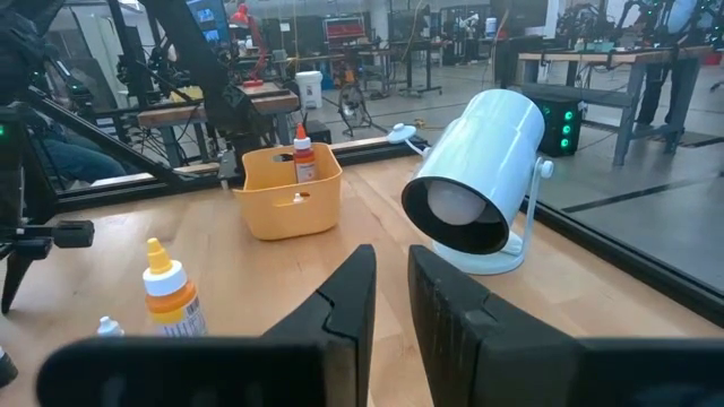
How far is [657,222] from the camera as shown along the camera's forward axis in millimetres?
1905

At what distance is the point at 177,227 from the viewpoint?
21.35 inches

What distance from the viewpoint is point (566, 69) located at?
340.6 centimetres

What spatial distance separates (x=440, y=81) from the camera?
14.071ft

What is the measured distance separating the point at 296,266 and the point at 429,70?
14.002 feet

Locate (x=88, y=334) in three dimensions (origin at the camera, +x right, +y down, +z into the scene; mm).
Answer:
(-253, 123, 341)

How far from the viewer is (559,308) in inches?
12.87

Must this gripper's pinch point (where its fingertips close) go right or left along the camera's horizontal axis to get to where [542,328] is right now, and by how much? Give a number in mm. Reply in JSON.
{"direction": "right", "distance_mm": 19}

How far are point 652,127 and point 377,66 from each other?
104.19 inches

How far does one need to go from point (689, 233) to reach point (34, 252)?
94.39 inches

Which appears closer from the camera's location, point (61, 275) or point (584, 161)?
point (61, 275)

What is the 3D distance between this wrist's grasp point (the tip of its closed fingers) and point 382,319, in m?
0.236

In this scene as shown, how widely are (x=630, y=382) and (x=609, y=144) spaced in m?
3.767

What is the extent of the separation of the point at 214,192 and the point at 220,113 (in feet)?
0.464

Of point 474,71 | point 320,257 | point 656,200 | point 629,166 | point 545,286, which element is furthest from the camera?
point 474,71

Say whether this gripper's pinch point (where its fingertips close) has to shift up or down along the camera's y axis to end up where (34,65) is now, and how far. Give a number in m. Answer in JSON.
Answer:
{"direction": "up", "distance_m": 0.155}

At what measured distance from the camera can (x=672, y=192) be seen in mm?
2202

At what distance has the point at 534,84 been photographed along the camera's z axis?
335.4cm

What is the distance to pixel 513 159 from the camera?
34.0cm

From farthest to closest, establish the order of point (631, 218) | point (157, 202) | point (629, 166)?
point (629, 166), point (631, 218), point (157, 202)

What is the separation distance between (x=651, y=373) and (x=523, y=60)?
12.415ft

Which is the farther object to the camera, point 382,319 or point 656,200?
point 656,200

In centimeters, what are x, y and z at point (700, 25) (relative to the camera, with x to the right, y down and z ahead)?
(235.5, -122.1, 254.1)

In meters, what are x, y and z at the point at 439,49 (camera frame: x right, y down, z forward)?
(0.907, -1.755, 4.222)

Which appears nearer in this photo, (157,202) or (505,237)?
(505,237)

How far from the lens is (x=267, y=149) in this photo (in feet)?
1.979

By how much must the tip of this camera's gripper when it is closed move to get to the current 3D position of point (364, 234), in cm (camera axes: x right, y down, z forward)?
(-0.5, 2.4, 37.0)
